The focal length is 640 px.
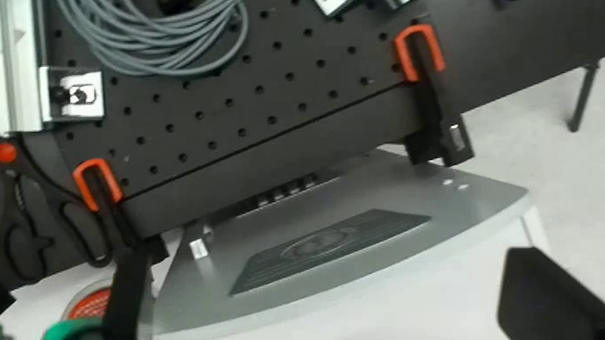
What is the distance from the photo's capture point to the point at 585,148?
1269 millimetres

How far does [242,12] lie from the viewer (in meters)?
0.493

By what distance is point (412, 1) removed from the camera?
50.9cm

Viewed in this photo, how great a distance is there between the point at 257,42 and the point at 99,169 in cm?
15.8

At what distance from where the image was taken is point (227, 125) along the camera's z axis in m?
0.506

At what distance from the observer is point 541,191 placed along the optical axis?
1267mm

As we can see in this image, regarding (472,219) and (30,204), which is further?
(30,204)

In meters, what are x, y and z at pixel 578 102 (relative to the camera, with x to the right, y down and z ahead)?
(0.464, -0.113, 1.186)

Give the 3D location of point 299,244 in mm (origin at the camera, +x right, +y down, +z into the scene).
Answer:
(-3, 54, 467)

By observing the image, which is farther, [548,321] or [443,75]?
[443,75]

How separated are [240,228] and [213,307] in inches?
9.36

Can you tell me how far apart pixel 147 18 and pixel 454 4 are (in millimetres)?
233

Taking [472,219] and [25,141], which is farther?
[25,141]

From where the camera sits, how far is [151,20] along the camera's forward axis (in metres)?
0.474

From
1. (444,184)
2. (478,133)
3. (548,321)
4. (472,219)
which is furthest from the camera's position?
(478,133)

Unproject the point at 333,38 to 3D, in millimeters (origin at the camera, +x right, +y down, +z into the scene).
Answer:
(22, -100, 507)

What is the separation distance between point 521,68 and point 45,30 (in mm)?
366

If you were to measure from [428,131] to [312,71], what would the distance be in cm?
10.3

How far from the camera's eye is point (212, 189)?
51.6 centimetres

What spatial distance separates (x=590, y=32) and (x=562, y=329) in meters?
0.443

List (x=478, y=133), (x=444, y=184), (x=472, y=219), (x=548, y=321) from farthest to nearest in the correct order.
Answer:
(x=478, y=133), (x=444, y=184), (x=472, y=219), (x=548, y=321)

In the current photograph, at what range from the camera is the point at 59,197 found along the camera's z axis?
1.660 feet

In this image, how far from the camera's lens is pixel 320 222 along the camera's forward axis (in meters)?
0.516
